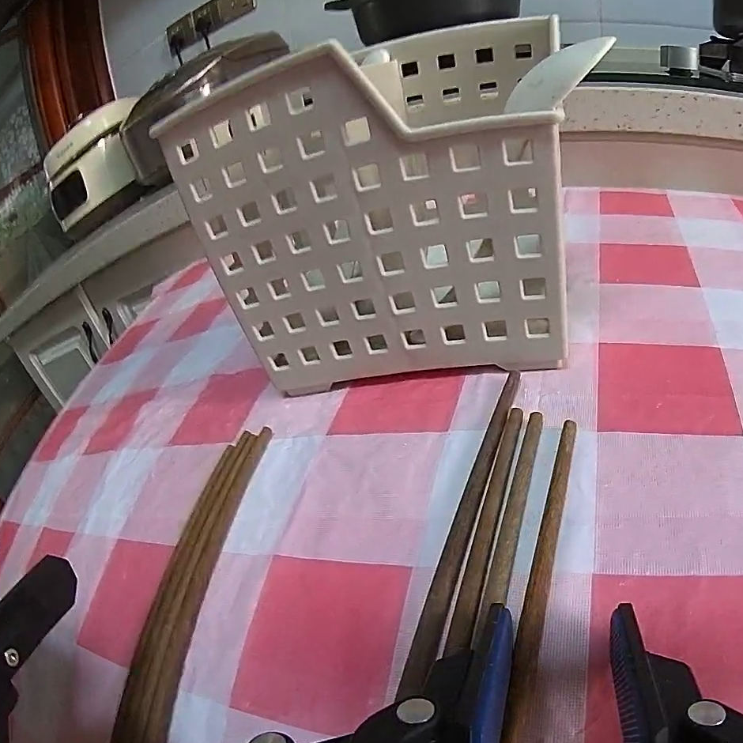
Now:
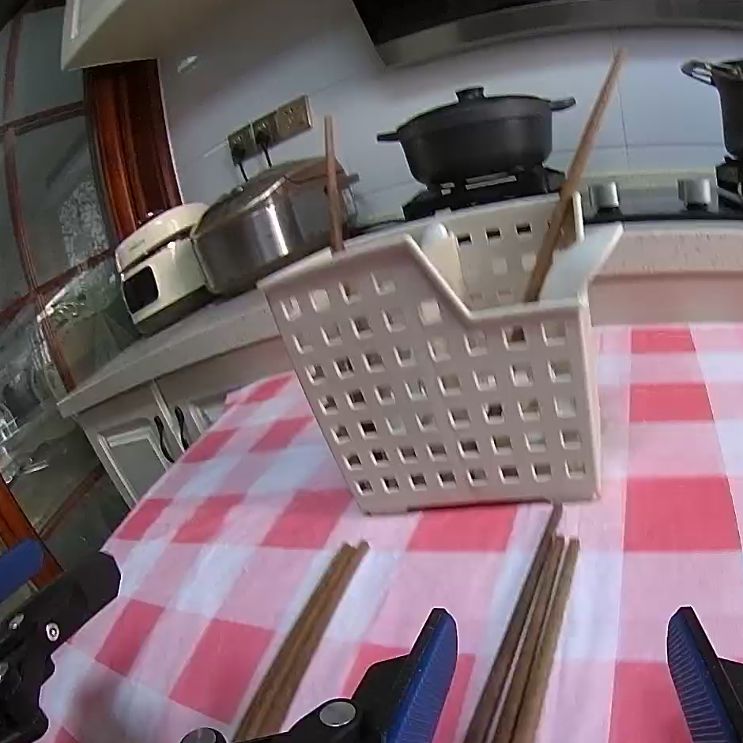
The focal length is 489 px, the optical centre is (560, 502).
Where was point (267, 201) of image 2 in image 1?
[201, 82]
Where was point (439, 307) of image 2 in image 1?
[368, 124]
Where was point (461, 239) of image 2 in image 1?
[406, 66]
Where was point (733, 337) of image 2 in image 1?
[718, 206]
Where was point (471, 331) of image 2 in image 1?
[409, 152]
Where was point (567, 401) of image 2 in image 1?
[531, 239]
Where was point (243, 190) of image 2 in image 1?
[177, 75]
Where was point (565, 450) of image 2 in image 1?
[526, 302]
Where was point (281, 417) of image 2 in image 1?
[204, 300]
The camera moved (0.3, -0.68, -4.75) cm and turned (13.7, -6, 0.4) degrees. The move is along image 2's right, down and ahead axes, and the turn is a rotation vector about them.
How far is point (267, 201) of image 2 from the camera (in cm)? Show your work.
In image 1: (201, 82)
Lens distortion: too large to triangulate
Estimated depth ≈ 57.5 cm
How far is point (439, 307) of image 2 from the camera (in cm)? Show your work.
In image 1: (368, 124)
Lens distortion: too large to triangulate
Estimated depth ≈ 18.8 cm
